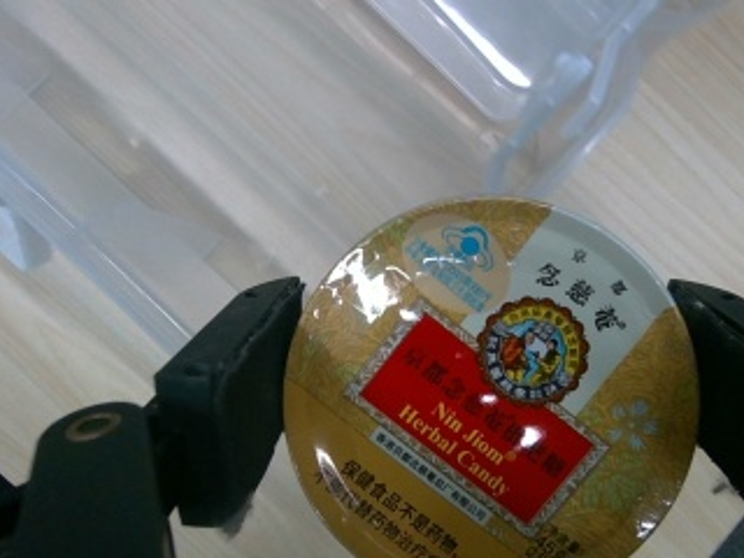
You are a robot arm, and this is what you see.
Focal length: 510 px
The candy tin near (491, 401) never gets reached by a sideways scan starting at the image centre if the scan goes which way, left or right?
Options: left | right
left
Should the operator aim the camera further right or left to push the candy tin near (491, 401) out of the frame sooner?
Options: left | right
left
